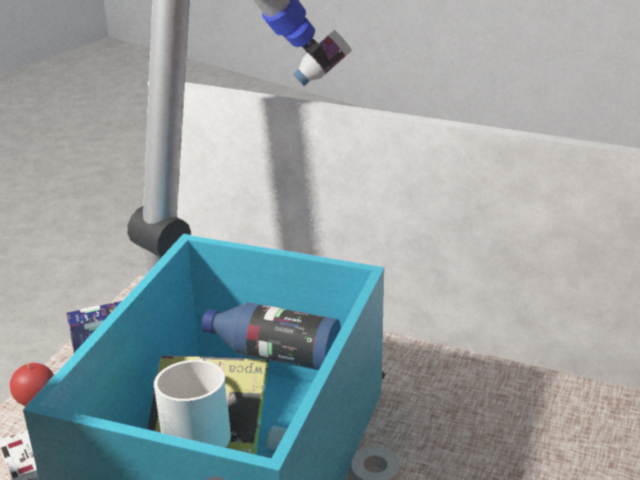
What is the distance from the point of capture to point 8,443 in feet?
4.10

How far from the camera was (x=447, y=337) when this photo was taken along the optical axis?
160.0cm

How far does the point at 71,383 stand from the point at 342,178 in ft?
2.01

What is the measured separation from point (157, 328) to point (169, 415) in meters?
0.22

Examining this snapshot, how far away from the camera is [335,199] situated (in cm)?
155.4

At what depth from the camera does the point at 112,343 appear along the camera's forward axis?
1162 mm

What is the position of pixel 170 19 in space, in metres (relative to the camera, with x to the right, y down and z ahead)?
(-0.214, -0.316, 1.332)

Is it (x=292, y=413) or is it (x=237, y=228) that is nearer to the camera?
(x=292, y=413)

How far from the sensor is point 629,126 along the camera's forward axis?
369.1cm

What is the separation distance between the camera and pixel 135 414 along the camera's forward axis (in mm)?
1254

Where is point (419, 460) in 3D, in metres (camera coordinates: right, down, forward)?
(0.134, 0.296, 1.251)

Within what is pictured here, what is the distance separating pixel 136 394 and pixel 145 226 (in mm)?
311

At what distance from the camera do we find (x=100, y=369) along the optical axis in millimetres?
1143

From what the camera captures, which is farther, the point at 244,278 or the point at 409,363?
the point at 409,363

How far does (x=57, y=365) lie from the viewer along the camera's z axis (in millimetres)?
1440

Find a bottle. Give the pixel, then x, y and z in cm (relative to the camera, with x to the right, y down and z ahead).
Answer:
[333, 54], at (2.3, -32.2, 161.4)

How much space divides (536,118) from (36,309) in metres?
2.18

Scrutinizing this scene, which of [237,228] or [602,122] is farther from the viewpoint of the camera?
[602,122]
